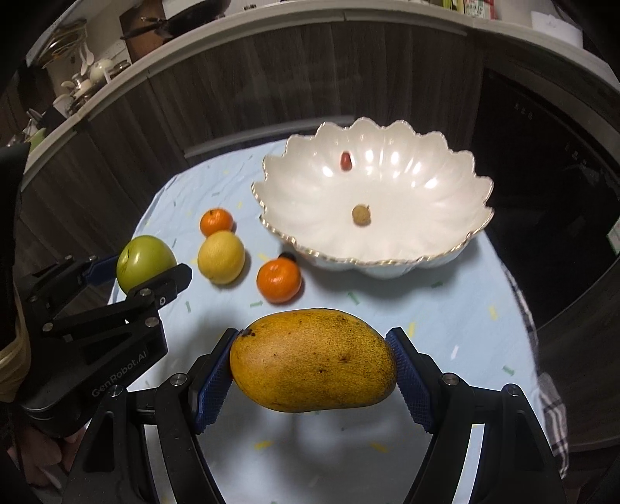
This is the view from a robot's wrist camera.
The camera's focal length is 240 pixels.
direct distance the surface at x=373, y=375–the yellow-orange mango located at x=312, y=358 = 1.1 inches
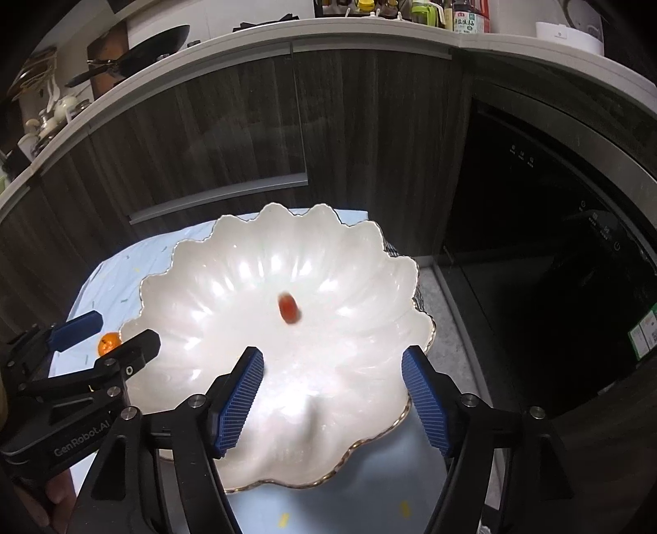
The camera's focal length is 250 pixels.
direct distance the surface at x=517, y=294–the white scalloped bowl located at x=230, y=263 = 21.3 inches
